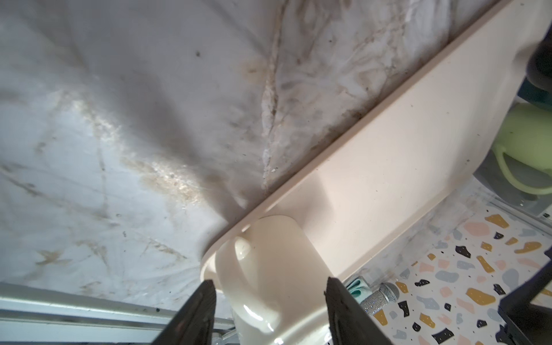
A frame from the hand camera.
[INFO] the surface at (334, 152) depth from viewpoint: 14 centimetres
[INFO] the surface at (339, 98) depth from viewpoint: 14 centimetres
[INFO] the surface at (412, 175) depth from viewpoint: 25 centimetres
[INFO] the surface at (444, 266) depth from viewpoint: 66 centimetres
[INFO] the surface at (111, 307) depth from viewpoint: 15 centimetres
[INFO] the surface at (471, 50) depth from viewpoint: 16 centimetres
